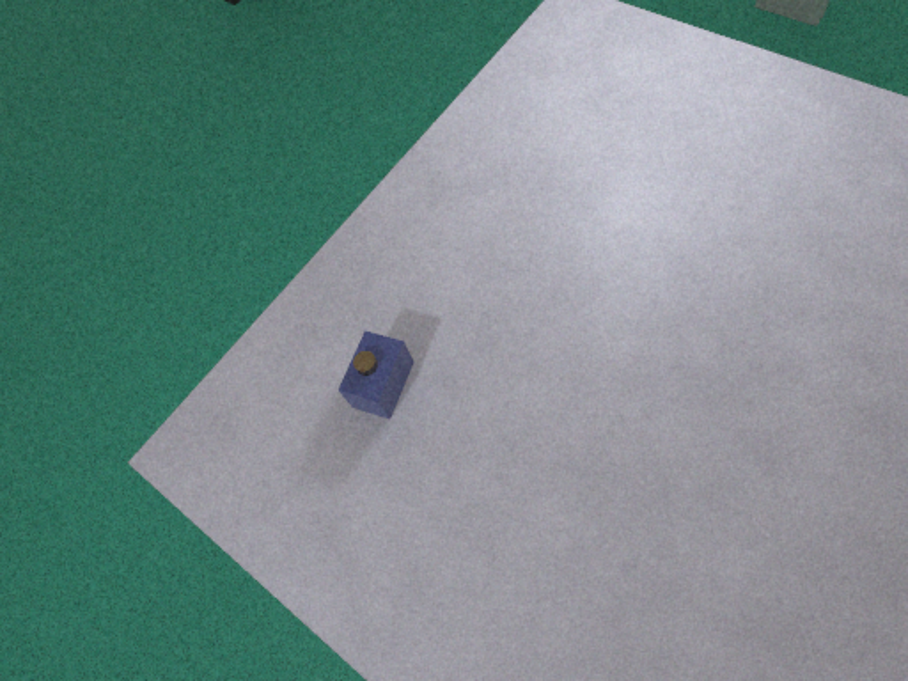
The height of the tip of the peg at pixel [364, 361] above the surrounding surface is 1cm.
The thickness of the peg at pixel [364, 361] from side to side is 2cm.
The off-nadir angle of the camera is 27 degrees.
